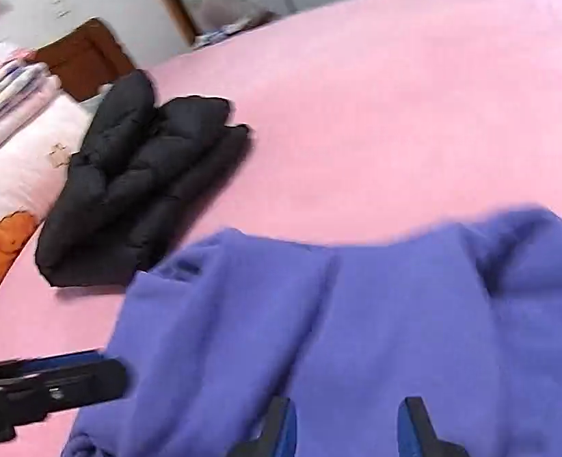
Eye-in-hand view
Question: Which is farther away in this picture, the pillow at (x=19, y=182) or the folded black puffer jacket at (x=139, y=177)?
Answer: the pillow

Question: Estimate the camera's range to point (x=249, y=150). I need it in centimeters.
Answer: around 60.9 centimeters

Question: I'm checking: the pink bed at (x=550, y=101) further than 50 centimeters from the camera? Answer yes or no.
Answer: no

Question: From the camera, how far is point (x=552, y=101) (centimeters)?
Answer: around 37.5 centimeters

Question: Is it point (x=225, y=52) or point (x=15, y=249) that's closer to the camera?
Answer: point (x=15, y=249)

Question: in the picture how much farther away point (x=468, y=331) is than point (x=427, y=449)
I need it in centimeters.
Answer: around 11.4 centimeters

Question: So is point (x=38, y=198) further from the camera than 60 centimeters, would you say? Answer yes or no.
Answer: yes

